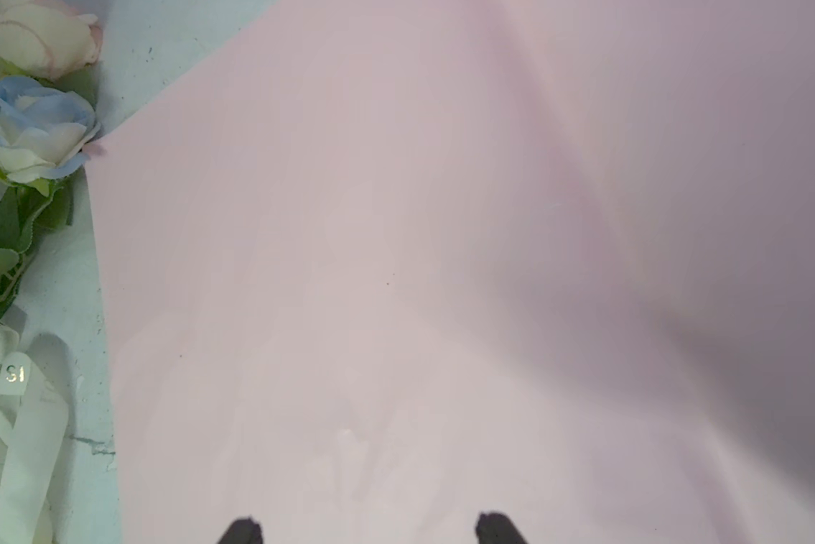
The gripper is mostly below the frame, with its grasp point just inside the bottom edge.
In the robot's wrist image, does the tool tip move up or down to aim at the pale blue rose at (34,126)? up
Which one is less far from the gripper tips: the cream lettered ribbon or the pink paper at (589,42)? pink paper
is the pale blue rose at (34,126) on the gripper's right side
(yes/no) no
Along the line the hand is pointing, how far ahead of the fingertips does the pale blue rose at (34,126) lie (centimetres)? Roughly is fine. Leave out the unit. 23
